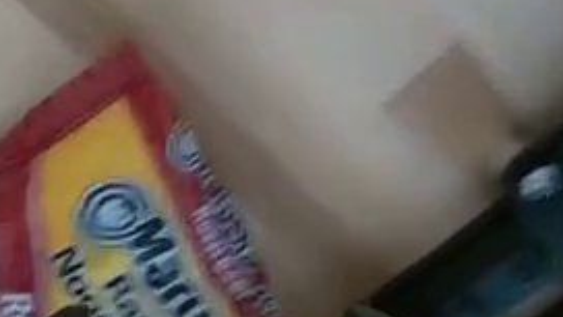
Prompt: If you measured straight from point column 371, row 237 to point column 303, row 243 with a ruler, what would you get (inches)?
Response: 0.9 inches

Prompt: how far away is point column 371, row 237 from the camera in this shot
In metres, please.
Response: 0.236 metres

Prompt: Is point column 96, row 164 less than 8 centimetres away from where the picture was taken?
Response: No

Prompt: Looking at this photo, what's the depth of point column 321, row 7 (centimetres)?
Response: 20.3 centimetres

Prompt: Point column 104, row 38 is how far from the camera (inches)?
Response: 7.7 inches

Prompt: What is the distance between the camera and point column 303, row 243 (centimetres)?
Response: 23.4 centimetres

